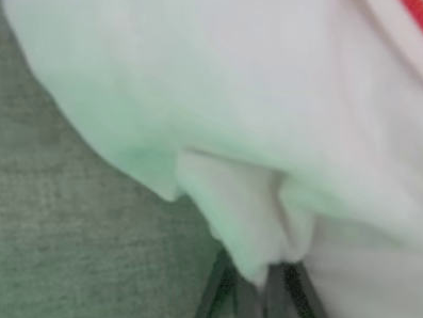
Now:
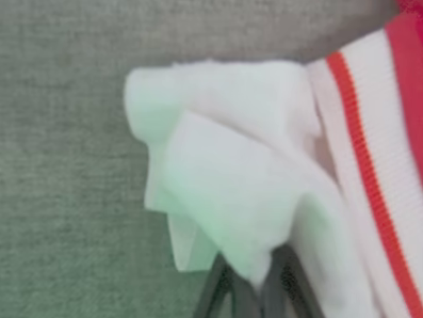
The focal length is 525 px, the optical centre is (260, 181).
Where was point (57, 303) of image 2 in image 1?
out of view
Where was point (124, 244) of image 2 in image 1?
out of view
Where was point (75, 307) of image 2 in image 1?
out of view
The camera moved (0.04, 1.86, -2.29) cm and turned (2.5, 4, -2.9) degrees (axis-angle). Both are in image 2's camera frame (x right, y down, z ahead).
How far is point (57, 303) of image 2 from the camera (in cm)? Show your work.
Match in image 1: out of view, so can't triangulate
Depth ≈ 11.1 cm
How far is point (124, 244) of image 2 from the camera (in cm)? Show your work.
Match in image 1: out of view, so can't triangulate
Depth ≈ 11.4 cm
